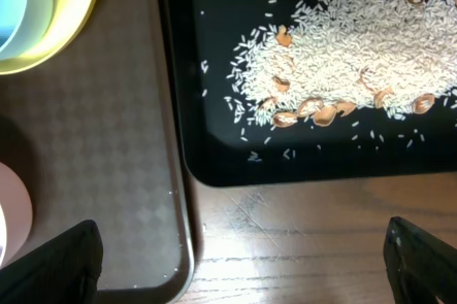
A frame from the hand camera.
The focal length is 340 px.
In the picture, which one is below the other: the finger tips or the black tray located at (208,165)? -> The finger tips appear below the black tray located at (208,165) in the picture.
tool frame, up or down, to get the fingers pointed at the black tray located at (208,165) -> Move down.
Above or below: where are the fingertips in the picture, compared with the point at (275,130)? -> In the picture, the fingertips are below the point at (275,130).
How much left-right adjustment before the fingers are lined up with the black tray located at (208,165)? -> Looks like 2.3 centimeters to the left.
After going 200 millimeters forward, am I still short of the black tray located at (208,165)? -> no
